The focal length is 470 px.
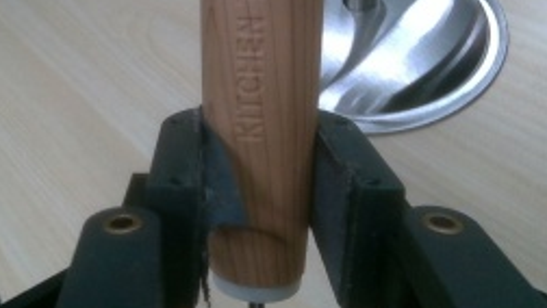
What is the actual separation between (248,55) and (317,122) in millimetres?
22

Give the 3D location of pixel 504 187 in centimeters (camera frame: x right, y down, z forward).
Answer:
(9.5, 1.3, 21.2)

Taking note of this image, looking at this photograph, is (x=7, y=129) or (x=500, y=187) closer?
(x=500, y=187)

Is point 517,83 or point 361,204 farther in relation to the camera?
point 517,83

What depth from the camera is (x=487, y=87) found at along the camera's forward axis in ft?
0.773

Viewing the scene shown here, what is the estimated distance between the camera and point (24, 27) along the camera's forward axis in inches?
11.69

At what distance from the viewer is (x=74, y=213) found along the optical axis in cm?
21.9

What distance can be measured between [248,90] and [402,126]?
6.14 inches

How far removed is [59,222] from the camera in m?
0.217

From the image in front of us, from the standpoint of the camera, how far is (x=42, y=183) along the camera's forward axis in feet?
0.754

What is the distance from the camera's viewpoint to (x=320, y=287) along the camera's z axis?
0.639ft

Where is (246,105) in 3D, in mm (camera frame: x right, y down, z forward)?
(-5, -9, 86)

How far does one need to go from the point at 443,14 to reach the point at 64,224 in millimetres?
223

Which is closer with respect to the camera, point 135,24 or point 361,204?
point 361,204

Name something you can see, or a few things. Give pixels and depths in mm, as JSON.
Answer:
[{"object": "stand", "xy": [413, 40], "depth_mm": 253}]

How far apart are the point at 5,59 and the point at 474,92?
10.72 inches

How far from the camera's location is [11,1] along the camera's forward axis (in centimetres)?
31.3

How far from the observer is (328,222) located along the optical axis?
0.288 feet
